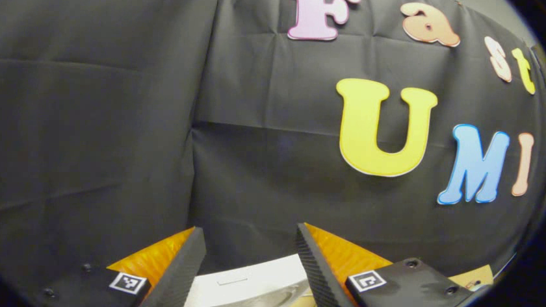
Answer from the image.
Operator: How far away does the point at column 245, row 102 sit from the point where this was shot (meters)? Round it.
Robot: Looks like 0.70 meters.
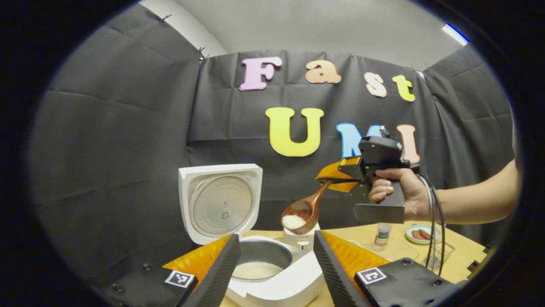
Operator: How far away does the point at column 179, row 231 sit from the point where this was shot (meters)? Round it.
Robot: Looks like 0.76 meters.
